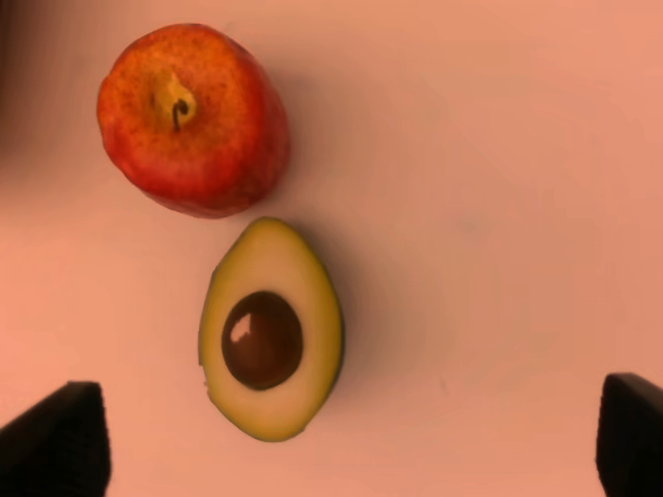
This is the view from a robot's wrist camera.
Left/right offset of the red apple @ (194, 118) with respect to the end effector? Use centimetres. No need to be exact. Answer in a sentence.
The side-to-side move that centers the gripper on the red apple @ (194, 118) is 6 centimetres left.
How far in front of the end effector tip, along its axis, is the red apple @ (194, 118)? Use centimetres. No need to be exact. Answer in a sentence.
The remaining forward travel before the fingers are even with the red apple @ (194, 118) is 15 centimetres.
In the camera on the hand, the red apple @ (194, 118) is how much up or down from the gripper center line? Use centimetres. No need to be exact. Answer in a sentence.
Seen from the wrist camera, the red apple @ (194, 118) sits off the gripper axis vertically, at 3 centimetres up.
